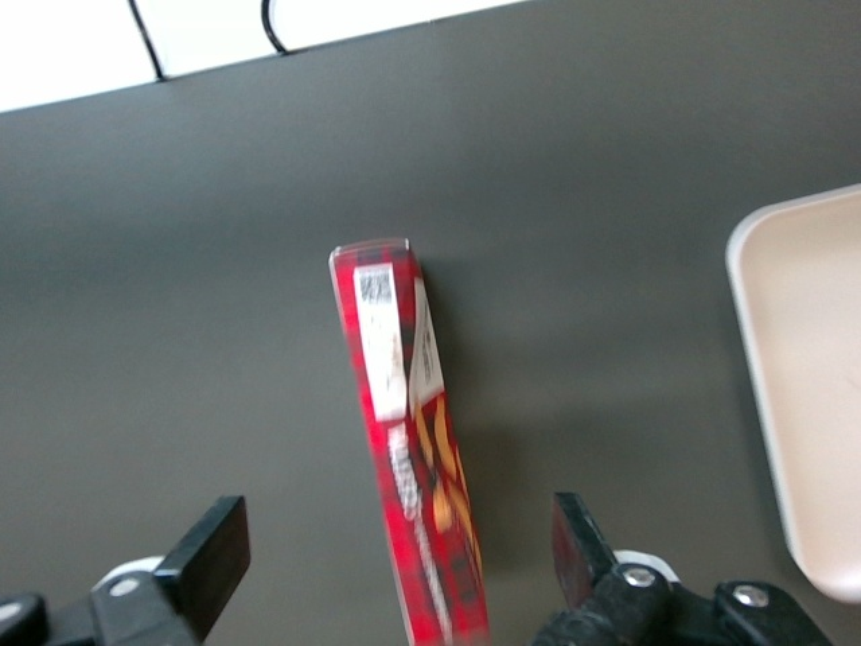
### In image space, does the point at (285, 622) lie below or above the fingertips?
below

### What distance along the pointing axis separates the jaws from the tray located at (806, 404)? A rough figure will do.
roughly 19 centimeters

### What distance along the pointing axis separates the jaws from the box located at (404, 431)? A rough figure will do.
roughly 8 centimeters

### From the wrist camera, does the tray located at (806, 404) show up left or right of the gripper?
right

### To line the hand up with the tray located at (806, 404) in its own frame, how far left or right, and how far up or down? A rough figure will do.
right: 27 centimeters, then down: 3 centimeters

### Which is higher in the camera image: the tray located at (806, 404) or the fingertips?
the tray located at (806, 404)

